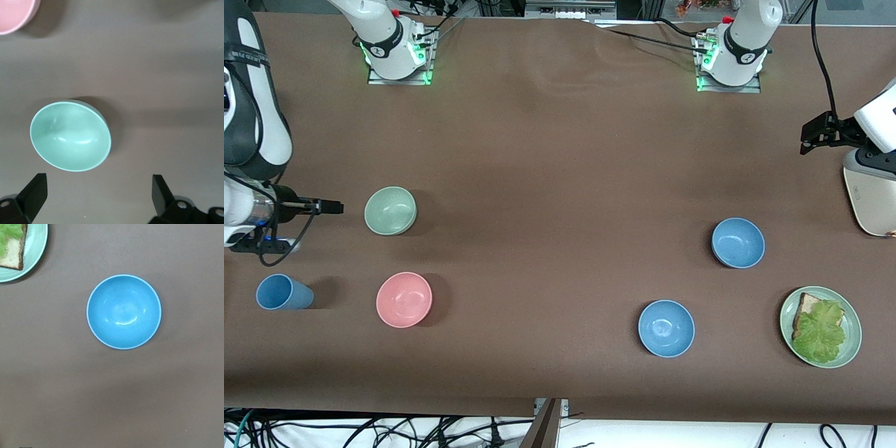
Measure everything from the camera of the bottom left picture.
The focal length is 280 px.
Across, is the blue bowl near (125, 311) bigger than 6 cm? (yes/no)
Yes.

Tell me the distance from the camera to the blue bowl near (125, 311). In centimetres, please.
54.3

